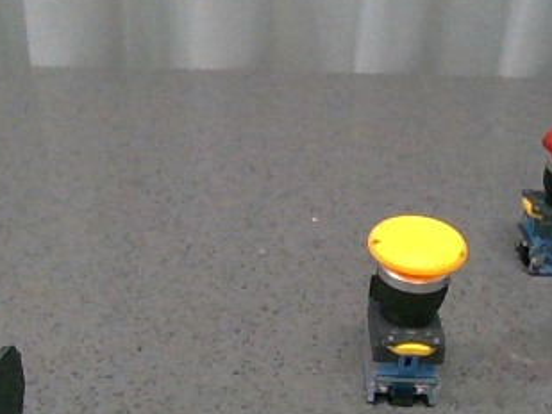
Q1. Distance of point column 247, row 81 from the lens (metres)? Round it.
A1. Around 0.67 metres.

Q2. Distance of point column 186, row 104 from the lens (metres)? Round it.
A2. Around 0.61 metres.

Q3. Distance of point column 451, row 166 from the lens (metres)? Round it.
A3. Around 0.51 metres.

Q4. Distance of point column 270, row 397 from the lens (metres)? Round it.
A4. Around 0.31 metres.

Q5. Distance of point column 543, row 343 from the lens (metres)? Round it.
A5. Around 0.34 metres.

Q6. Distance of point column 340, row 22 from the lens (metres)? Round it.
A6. Around 0.68 metres.

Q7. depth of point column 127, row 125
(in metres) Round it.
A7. It's roughly 0.56 metres from the lens.

